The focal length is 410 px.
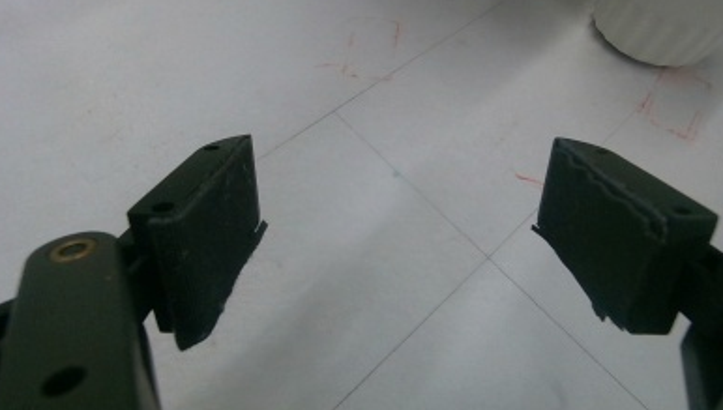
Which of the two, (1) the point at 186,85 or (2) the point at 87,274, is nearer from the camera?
(2) the point at 87,274

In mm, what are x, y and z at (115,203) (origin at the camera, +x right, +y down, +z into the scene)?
(-96, -1, 160)

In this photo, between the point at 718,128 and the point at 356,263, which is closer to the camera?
the point at 356,263

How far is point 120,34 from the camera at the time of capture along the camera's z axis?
0.666 feet

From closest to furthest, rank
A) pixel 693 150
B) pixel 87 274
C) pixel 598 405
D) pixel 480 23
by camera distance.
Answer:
pixel 87 274 < pixel 598 405 < pixel 693 150 < pixel 480 23

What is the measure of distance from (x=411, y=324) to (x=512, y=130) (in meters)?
0.101

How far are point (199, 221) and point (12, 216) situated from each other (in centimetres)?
12.6

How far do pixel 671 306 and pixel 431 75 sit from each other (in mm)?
150

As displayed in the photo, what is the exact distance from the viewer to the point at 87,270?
0.068 meters

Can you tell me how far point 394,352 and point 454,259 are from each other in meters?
0.041

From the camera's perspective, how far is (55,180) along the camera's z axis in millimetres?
164

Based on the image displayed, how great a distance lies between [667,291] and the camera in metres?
0.072

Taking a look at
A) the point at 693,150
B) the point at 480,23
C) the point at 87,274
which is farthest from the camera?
the point at 480,23

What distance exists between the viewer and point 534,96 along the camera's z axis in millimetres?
193

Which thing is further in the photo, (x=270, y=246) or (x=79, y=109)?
(x=79, y=109)

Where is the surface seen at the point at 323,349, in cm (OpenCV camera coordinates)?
(-1.3, 4.8, 13.7)

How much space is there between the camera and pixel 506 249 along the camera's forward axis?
15.6 centimetres

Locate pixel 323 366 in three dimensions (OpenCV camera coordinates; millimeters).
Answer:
(-13, 53, 135)

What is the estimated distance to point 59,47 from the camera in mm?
197

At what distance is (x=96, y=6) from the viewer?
21.2 centimetres

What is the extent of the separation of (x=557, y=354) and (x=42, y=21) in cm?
27.6

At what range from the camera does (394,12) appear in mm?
216

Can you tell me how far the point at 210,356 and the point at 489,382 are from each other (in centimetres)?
9.3
